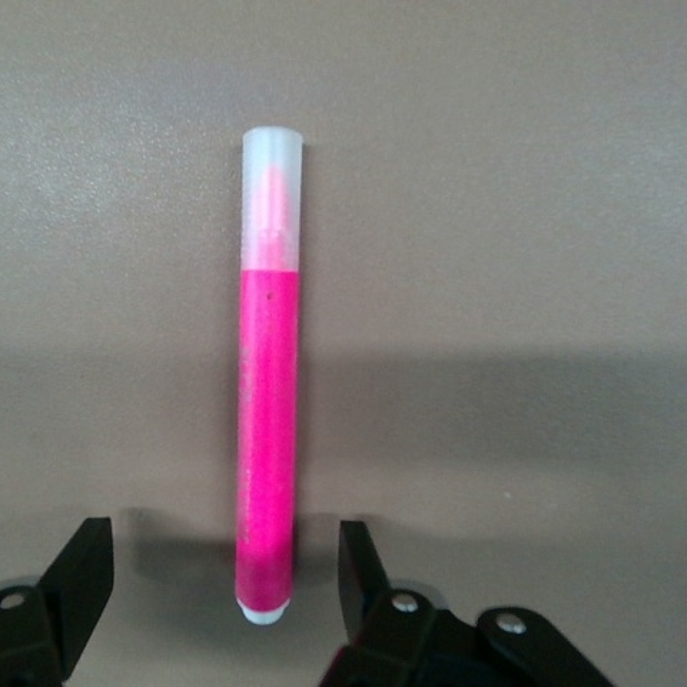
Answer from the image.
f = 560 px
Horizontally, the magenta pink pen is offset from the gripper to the right.
